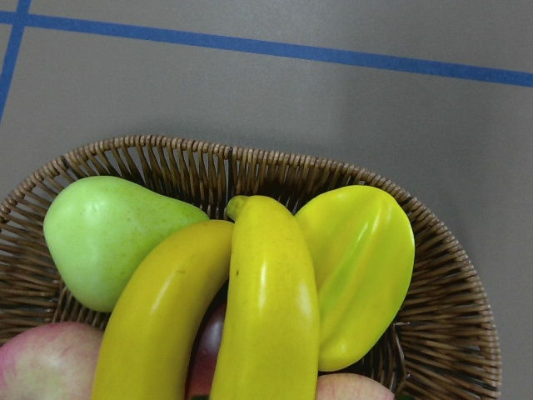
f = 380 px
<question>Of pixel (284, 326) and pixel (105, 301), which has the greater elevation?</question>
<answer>pixel (284, 326)</answer>
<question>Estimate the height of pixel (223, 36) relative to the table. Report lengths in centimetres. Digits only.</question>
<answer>0.0</answer>
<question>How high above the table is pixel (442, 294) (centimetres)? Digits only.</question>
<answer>2.7</answer>
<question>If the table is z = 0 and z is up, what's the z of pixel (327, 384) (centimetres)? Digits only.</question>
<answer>7.3</answer>
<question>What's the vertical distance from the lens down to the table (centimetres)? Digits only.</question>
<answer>26.3</answer>
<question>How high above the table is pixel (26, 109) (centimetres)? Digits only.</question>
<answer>0.0</answer>
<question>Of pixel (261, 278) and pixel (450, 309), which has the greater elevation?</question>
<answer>pixel (261, 278)</answer>
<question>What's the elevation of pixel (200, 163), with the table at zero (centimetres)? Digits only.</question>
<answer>3.7</answer>
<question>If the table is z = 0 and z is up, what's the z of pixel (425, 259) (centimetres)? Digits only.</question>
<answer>2.6</answer>
